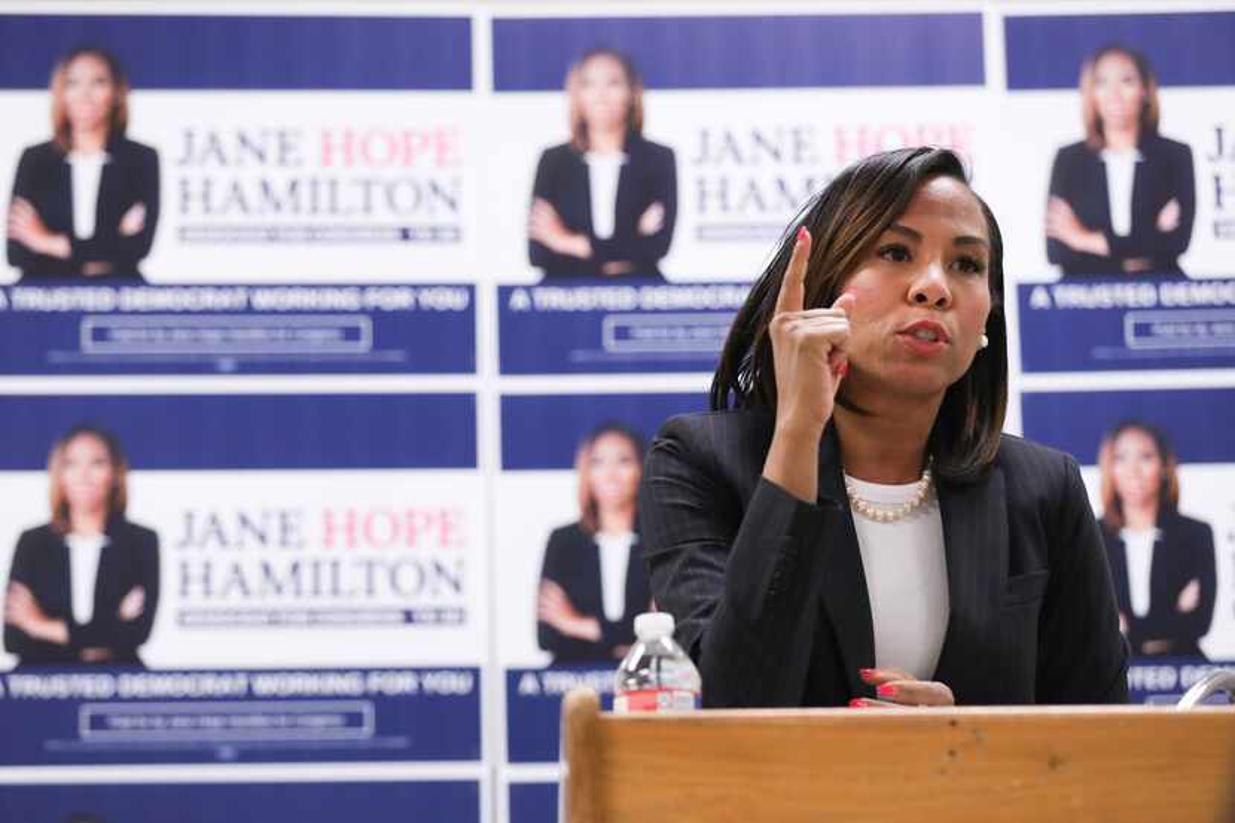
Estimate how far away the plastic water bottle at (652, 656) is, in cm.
313.5
